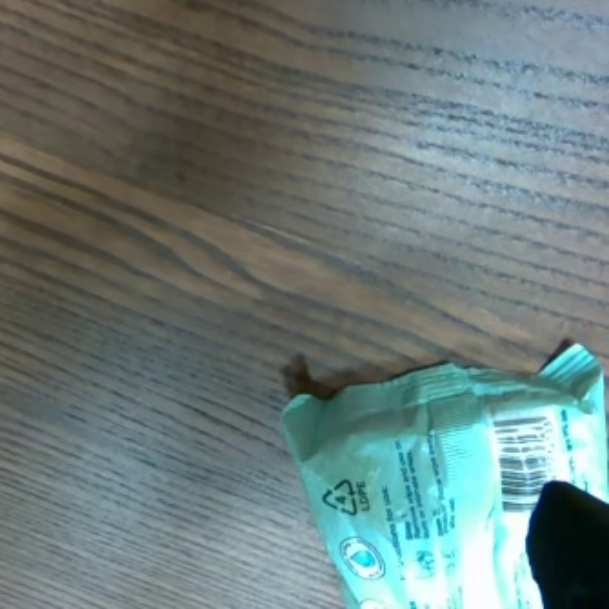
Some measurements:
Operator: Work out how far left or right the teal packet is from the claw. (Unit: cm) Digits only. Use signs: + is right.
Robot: 5.0
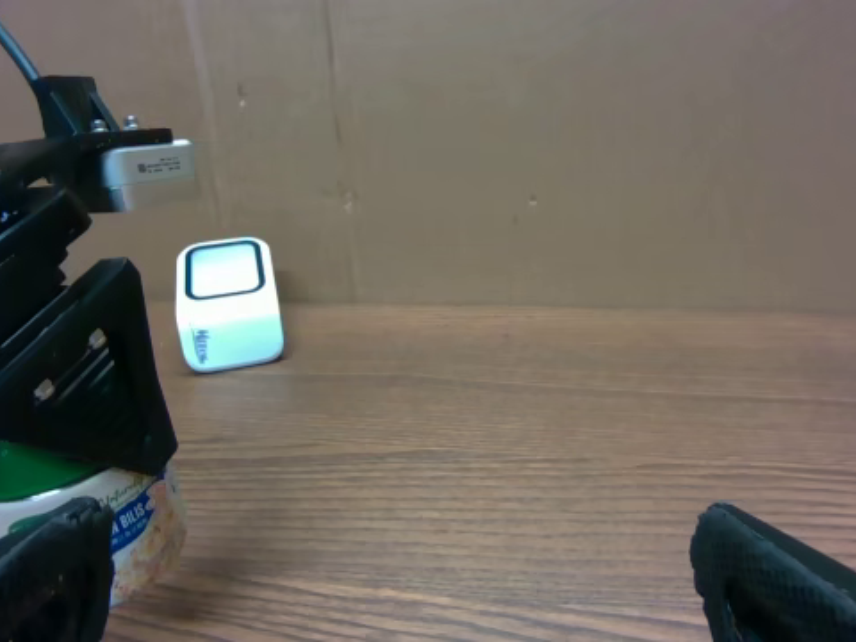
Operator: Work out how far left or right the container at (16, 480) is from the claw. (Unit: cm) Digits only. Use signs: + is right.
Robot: -13.2
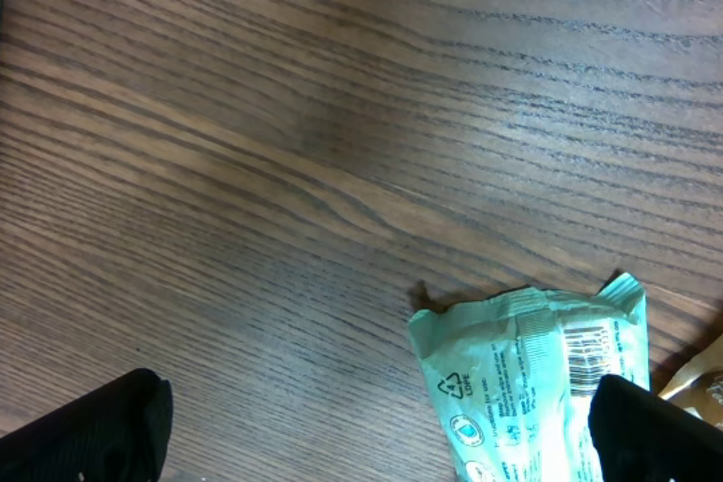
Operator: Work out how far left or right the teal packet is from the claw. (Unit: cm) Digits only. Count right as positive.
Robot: 5.0
